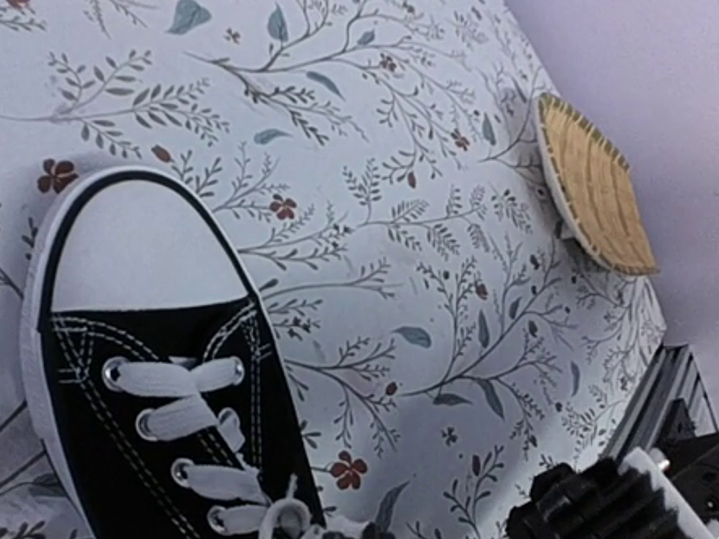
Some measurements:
Question: Estimate the camera's range to the spot at (437, 232). [mm]
Answer: 327 millimetres

Question: Say how much deeper the spot at (440, 333) sits than the spot at (83, 151). [mm]
Answer: 100 millimetres

Question: In this picture, how far from the camera is the spot at (103, 507) (mm)?
Answer: 134 millimetres

Question: How long would a straight line from the spot at (83, 151) to the spot at (213, 533) be (mm)?
Answer: 150 millimetres

Question: From where this photo was taken, how far away is the spot at (143, 68) (mm)?
Answer: 228 millimetres

Question: Please tell me the depth of the spot at (581, 419) as seen from the camera. [mm]
Answer: 368 millimetres

Question: From where this photo was taken, how far away is the spot at (213, 533) (mm)?
Answer: 142 millimetres

